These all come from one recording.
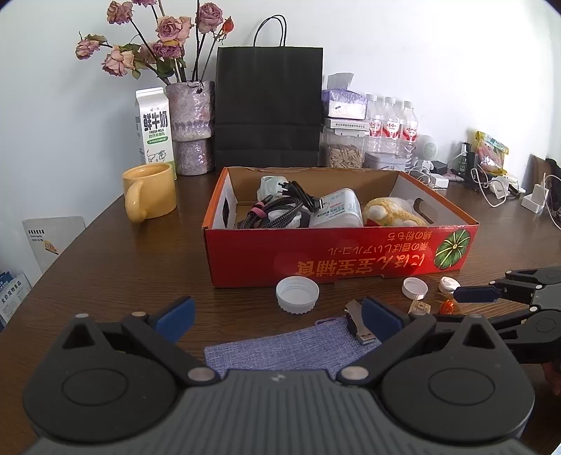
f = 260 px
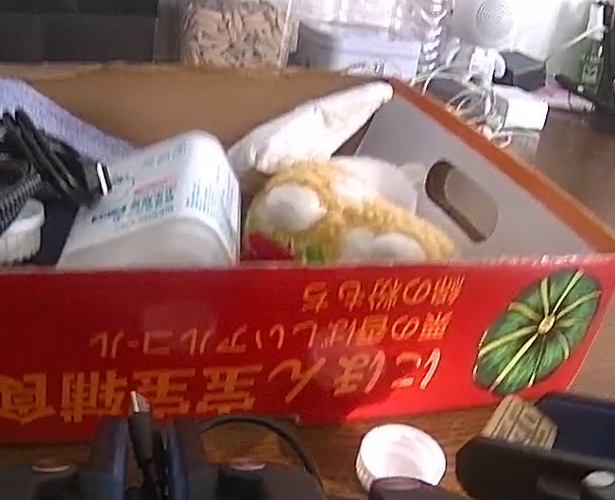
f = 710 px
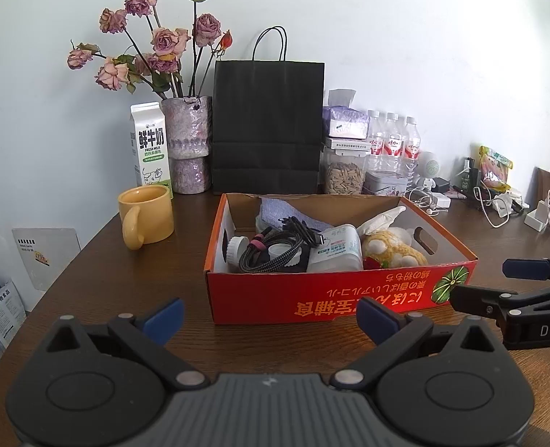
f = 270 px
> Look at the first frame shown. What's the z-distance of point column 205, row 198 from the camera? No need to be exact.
Depth: 19 in.
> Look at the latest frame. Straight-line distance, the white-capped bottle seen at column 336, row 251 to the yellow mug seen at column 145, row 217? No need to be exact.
Around 12 in.
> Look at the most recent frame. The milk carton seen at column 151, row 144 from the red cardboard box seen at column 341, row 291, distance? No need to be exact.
About 20 in.
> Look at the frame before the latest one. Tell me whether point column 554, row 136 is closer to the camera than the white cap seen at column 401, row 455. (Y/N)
N
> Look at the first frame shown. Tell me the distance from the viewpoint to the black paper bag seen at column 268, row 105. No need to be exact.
The camera is 22 in from the black paper bag seen at column 268, row 105.
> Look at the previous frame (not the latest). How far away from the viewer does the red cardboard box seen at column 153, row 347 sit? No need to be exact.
I'd say 8 in.
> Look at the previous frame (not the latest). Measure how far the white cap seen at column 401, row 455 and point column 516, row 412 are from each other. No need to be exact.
I get 2 in.
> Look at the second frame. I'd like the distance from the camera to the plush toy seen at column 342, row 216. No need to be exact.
About 11 in.
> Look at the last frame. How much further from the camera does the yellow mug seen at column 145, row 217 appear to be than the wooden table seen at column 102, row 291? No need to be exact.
About 4 in.
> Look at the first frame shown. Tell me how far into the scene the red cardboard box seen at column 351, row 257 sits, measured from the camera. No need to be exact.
The depth is 10 in.
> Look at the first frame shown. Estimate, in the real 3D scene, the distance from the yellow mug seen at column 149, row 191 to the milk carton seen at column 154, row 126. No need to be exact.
Looks like 9 in.
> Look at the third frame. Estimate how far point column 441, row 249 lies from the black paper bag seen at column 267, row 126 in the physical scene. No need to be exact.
Straight line: 18 in.
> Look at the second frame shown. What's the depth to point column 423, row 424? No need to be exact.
About 10 in.
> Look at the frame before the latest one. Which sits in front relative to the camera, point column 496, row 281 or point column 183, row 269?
Point column 183, row 269, by the look of it.
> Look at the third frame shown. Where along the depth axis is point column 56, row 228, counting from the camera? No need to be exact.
Close to 30 in.
